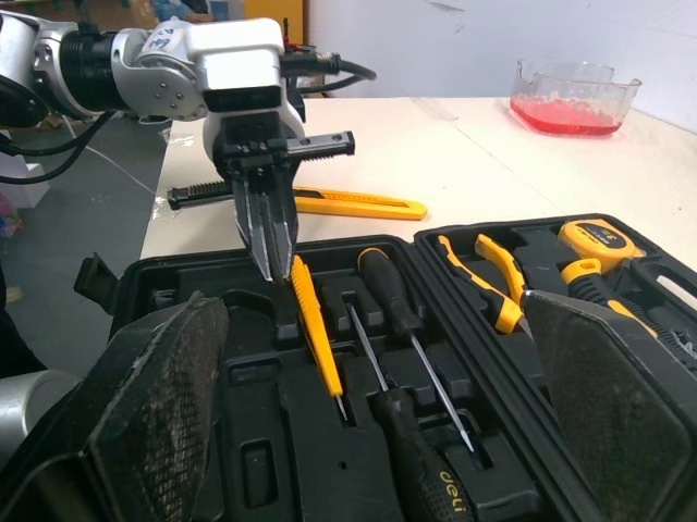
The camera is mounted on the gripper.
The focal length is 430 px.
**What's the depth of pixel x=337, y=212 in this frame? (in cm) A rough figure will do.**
40 cm

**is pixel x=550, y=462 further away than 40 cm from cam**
no

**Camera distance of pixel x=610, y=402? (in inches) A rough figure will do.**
3 in

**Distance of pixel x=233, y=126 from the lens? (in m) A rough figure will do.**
0.24 m

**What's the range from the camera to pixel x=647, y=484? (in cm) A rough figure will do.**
6 cm

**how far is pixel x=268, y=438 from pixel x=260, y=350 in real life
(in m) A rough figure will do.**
0.06 m

